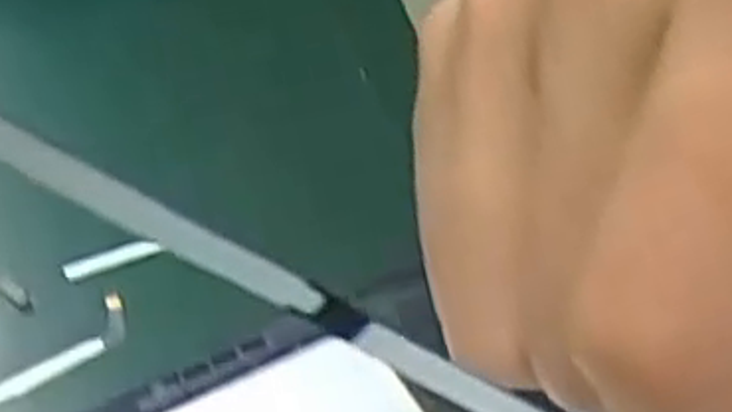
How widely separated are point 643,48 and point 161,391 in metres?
0.117

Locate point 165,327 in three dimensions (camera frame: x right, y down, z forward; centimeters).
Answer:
(-5.2, 3.1, 31.0)

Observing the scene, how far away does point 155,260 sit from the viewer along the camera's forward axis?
322 millimetres

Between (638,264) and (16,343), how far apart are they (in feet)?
0.723

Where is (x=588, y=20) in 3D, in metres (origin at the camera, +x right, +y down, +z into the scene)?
(0.021, -0.018, 0.121)

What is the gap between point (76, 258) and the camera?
315 mm

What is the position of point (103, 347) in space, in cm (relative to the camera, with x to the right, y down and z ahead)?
(-6.6, 3.6, 30.1)

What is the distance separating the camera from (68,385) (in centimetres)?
29.3

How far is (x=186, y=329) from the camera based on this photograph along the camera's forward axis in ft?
1.020

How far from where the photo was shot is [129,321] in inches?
12.12

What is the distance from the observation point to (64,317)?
0.304m

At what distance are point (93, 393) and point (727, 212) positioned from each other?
0.218m

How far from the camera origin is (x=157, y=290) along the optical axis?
317 mm

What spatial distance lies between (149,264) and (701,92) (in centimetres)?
23.0

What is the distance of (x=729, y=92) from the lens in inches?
4.22

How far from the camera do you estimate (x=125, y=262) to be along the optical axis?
1.043 feet
